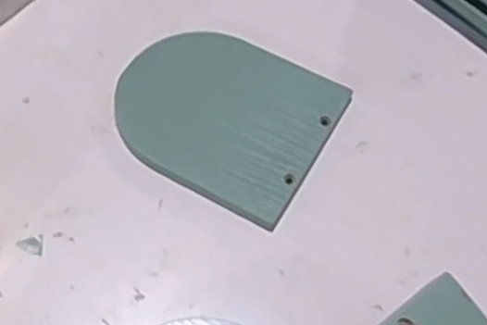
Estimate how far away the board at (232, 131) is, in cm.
56.6
